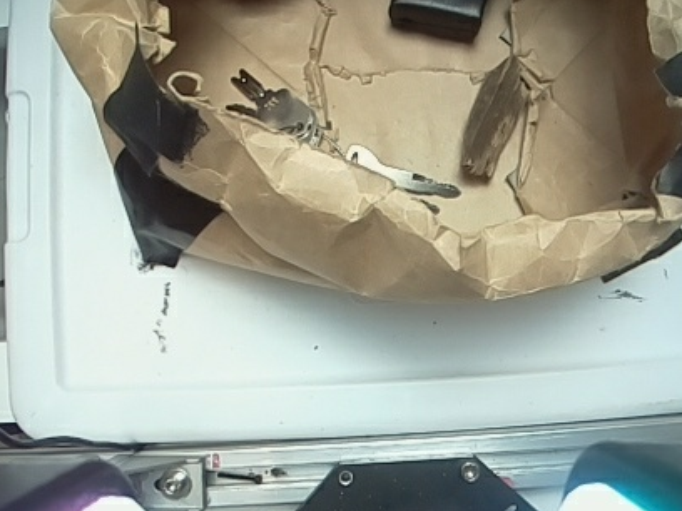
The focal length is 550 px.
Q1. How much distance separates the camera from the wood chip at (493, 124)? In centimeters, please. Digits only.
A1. 28.9

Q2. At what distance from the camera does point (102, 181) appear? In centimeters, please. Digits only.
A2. 29.2

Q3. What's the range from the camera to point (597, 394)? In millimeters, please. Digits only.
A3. 275

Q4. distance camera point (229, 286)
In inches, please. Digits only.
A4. 11.2

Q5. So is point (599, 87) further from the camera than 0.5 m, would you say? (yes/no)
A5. No

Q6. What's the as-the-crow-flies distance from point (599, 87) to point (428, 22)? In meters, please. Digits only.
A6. 0.097

